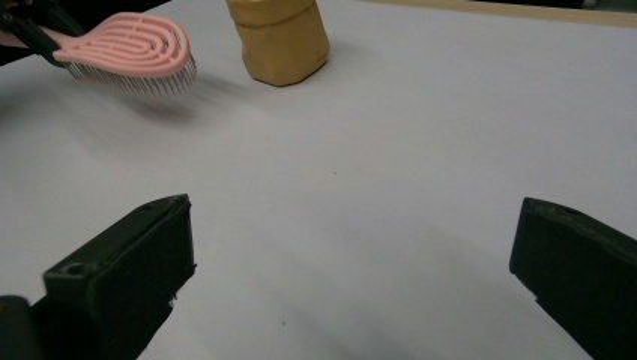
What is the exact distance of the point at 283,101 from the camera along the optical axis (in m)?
0.290

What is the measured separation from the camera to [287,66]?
293 millimetres

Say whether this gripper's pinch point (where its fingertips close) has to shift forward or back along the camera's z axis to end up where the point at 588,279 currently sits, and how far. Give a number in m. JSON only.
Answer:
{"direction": "back", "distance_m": 0.043}

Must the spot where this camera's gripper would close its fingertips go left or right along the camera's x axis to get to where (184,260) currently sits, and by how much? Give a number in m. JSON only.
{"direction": "left", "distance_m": 0.043}

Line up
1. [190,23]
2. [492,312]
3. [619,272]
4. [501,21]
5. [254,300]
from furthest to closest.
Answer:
[190,23], [501,21], [254,300], [492,312], [619,272]

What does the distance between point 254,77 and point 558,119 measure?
0.830ft

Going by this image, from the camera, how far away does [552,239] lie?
76 millimetres

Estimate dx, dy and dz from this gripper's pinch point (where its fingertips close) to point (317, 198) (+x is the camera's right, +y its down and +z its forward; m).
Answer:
(-0.009, 0.005, 0.091)

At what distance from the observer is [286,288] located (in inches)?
6.45

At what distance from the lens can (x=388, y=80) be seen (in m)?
0.290

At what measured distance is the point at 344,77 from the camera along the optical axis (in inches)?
11.97

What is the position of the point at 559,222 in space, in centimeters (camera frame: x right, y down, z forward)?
(5.5, 1.0, 7.4)

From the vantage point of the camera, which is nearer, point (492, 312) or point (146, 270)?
point (146, 270)

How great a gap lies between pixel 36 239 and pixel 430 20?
41.3cm

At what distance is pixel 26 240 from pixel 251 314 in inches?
6.85

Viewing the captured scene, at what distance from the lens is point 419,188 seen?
0.197 metres

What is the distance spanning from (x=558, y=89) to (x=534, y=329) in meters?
0.195

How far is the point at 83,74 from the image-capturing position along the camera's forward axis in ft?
0.944

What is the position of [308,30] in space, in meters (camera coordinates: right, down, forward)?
(-0.008, -0.132, 0.288)

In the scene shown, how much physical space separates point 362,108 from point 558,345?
19.3cm

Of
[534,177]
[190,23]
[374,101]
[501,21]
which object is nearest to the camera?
[534,177]

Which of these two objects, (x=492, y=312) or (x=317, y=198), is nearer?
(x=492, y=312)

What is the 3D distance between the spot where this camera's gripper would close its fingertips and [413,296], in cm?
7.1

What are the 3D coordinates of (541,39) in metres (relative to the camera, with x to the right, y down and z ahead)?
(0.207, -0.130, 0.300)

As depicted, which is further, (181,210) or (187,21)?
(187,21)

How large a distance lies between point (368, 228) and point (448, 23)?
0.949 ft

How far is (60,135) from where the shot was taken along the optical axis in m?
0.308
